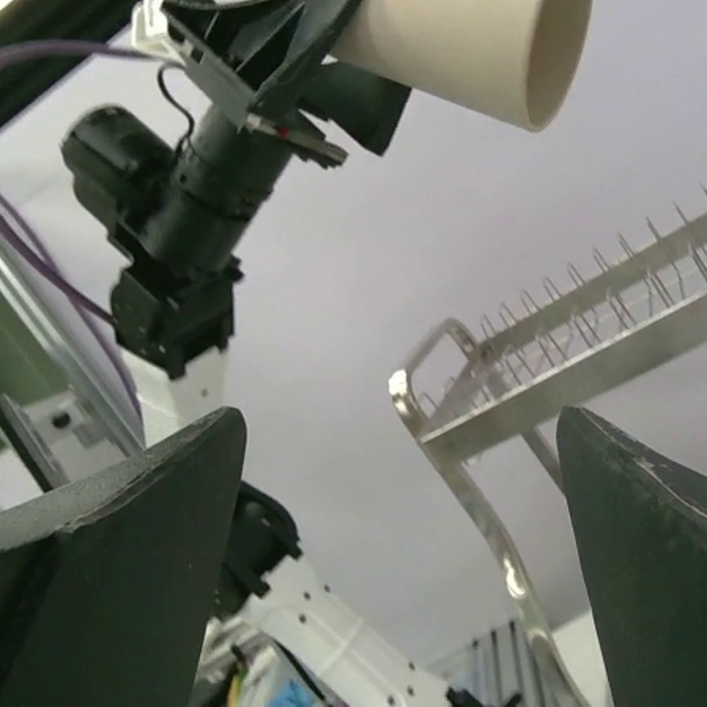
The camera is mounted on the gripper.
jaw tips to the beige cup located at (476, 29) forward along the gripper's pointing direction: 0.211 metres
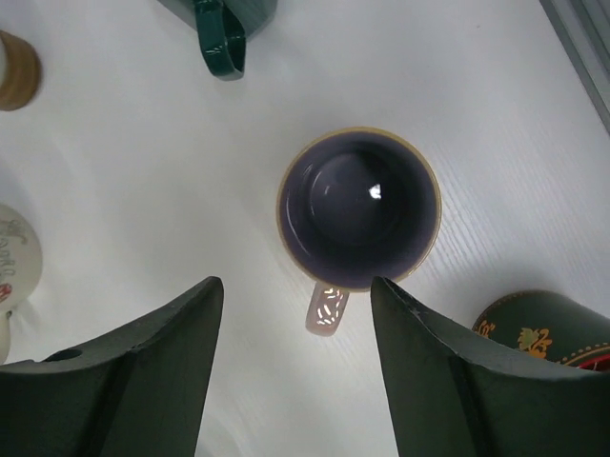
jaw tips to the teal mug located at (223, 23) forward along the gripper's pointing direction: 0.145 metres
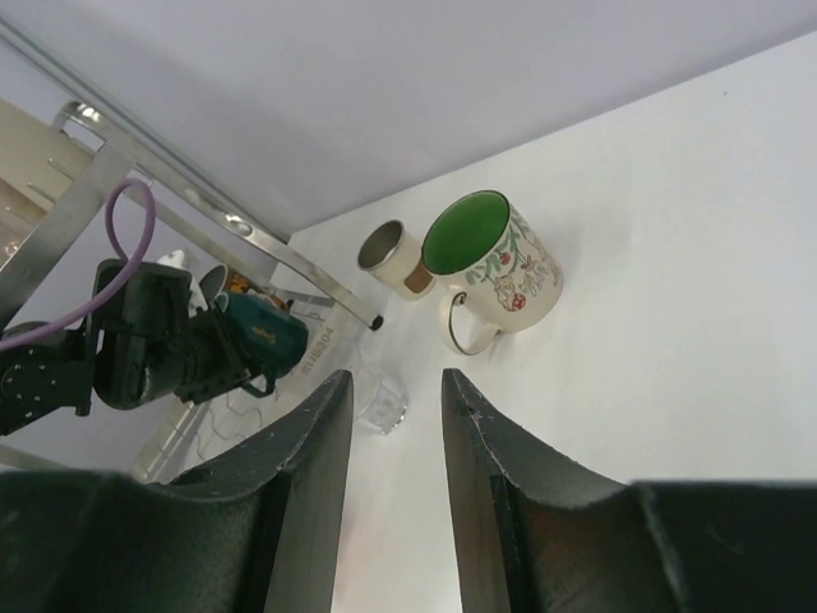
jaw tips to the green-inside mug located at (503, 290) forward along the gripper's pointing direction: 0.233 metres
